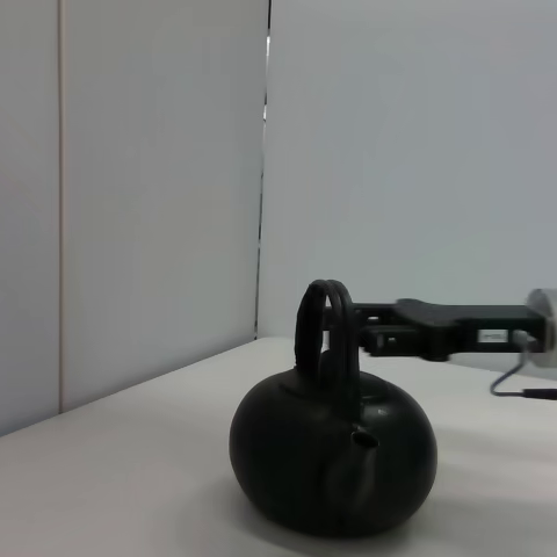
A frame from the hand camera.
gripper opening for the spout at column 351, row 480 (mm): 25
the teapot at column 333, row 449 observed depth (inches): 16.5
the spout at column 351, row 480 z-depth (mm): 416
